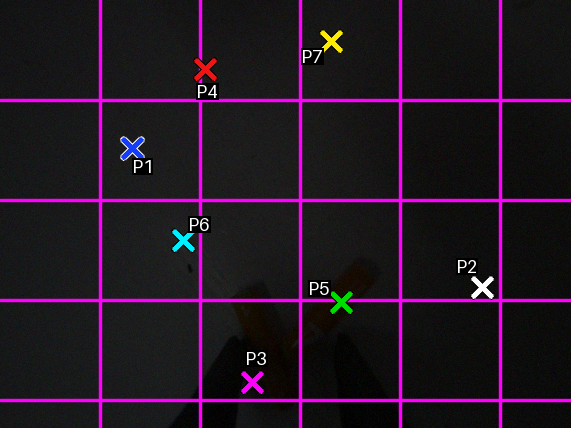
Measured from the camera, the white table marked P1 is 4.0in away.
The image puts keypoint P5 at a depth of 3.6in.
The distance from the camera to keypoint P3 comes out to 4.0in.
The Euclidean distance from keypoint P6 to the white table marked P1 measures 1.6in.
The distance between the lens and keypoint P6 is 3.9in.
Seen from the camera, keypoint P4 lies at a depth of 3.9in.
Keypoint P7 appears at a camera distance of 3.8in.
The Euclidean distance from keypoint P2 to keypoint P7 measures 4.3in.
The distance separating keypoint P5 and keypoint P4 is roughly 4.1in.
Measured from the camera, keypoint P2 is 3.7in away.
